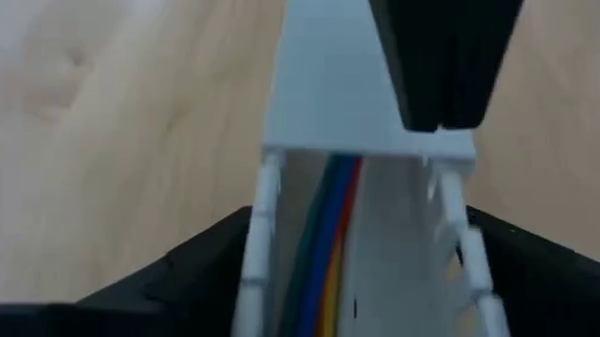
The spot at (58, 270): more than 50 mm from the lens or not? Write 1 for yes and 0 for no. 1
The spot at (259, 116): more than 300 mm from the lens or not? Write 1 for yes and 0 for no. 0
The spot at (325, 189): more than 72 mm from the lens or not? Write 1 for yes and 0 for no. 1
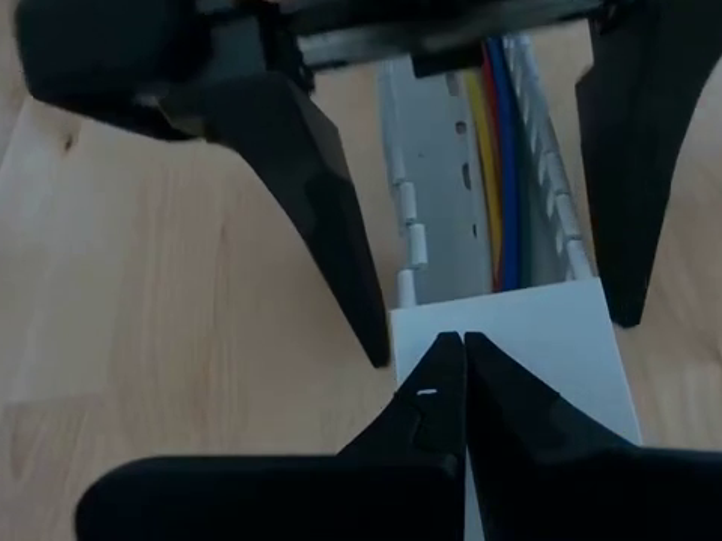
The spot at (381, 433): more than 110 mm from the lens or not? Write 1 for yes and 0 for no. 0
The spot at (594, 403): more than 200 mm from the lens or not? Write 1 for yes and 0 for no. 0
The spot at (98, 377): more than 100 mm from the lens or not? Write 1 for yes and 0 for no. 1
